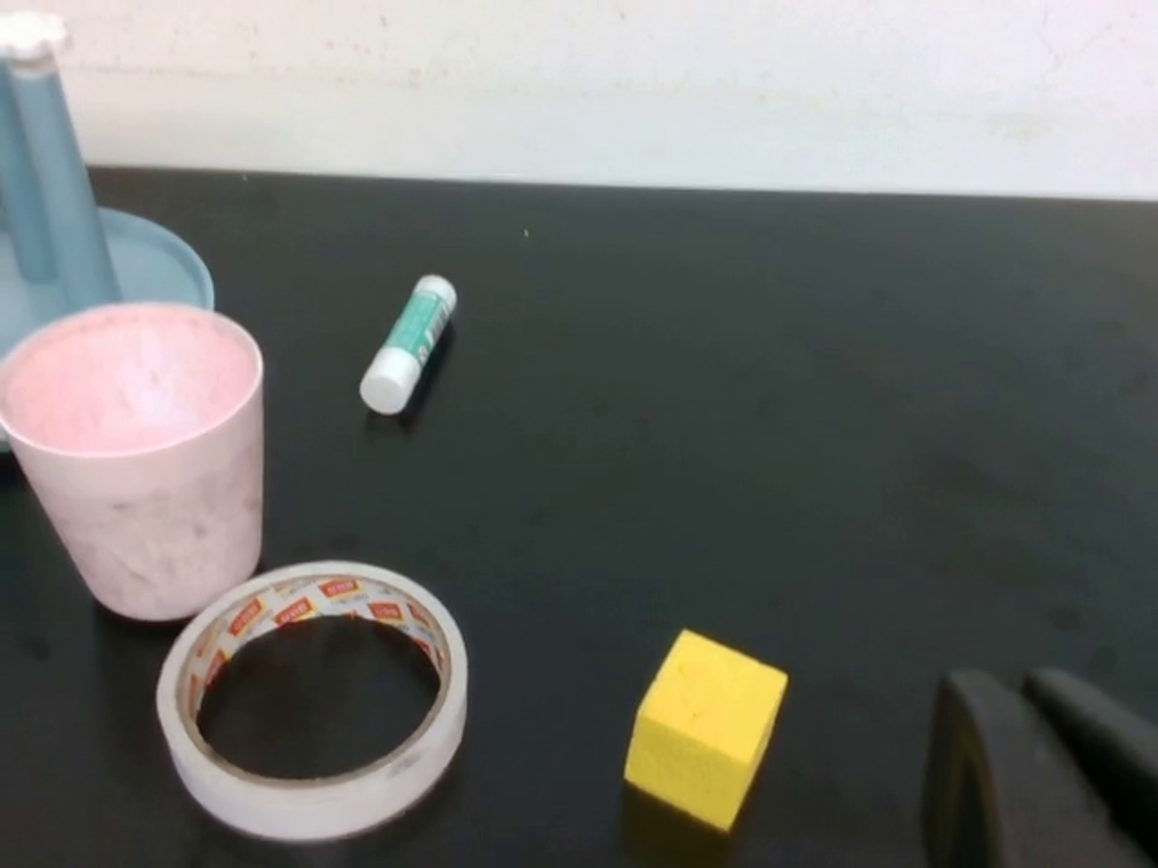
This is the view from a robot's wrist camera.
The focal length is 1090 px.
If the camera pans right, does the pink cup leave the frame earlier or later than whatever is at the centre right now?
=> Earlier
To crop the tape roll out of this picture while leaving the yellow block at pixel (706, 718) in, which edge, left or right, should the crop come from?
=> Left
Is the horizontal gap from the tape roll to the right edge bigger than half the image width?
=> Yes
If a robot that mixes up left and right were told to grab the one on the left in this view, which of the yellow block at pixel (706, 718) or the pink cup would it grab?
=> The yellow block
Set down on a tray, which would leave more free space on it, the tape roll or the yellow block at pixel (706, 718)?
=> The yellow block
